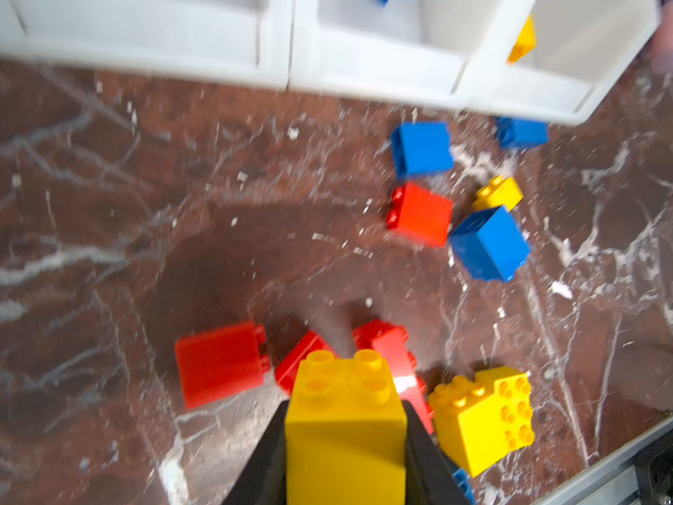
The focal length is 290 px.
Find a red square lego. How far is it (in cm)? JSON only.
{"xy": [222, 362], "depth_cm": 14.9}
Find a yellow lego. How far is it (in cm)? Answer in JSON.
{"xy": [344, 426], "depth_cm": 7.6}
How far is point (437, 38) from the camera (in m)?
0.204
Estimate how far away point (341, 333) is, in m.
0.188
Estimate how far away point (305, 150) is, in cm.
18.6
